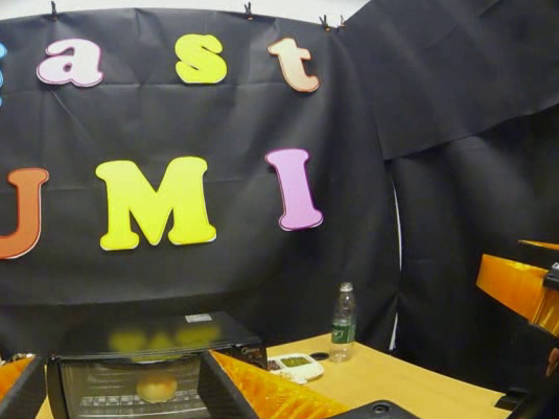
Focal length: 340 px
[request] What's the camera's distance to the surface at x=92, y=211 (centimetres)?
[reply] Maybe 80.4 centimetres.
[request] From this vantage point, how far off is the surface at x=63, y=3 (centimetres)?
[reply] Estimated at 93.2 centimetres.
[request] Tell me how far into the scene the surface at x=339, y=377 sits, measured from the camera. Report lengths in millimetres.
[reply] About 637 millimetres.
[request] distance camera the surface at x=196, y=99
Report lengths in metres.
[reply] 1.011 metres, roughly.
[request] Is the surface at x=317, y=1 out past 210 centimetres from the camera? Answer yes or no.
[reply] No.
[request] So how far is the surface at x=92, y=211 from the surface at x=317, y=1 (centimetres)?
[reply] roughly 159.6 centimetres
